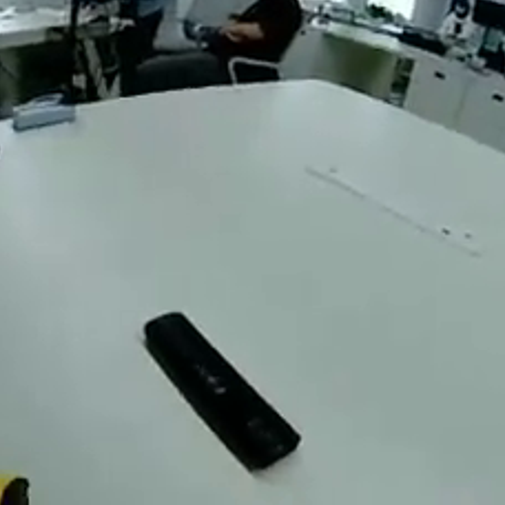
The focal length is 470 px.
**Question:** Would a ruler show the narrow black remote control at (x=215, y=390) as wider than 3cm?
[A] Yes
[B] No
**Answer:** [A]

